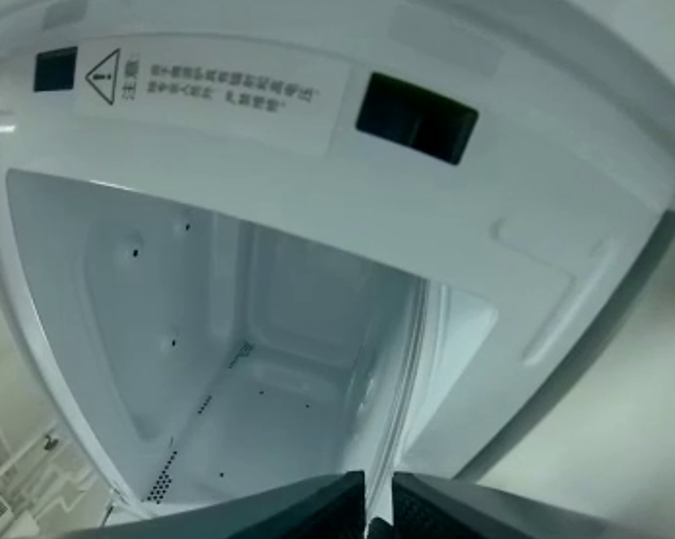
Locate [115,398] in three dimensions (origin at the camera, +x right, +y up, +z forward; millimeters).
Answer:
(-161, -81, 171)

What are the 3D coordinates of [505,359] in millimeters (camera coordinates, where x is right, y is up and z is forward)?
(48, -24, 72)

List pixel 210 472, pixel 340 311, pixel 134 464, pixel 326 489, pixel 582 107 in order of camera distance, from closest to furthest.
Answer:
pixel 582 107 < pixel 326 489 < pixel 134 464 < pixel 210 472 < pixel 340 311

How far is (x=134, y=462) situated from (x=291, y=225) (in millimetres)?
262

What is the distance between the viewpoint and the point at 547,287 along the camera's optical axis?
0.204ft

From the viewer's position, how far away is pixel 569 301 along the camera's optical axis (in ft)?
0.203

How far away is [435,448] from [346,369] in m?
0.334

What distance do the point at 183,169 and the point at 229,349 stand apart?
14.28 inches

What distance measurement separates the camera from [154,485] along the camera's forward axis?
215 mm

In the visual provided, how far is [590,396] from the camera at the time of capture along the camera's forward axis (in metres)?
0.069

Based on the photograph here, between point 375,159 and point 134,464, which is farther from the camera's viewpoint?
point 134,464

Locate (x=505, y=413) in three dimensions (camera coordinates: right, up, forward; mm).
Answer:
(56, -47, 79)

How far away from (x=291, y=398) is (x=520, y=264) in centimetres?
37.3

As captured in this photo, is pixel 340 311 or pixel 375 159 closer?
pixel 375 159

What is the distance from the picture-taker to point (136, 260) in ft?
0.679

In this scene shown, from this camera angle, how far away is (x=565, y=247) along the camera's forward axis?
0.058 meters

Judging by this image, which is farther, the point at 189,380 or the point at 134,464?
the point at 189,380

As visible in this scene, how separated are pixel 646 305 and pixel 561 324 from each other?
0.109 ft

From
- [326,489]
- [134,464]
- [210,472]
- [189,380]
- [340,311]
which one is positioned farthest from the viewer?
[340,311]

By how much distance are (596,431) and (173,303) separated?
12.41 inches

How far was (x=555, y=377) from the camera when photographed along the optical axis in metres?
0.087

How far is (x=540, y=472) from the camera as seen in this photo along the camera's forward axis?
0.075m

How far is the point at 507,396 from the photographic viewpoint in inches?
3.01
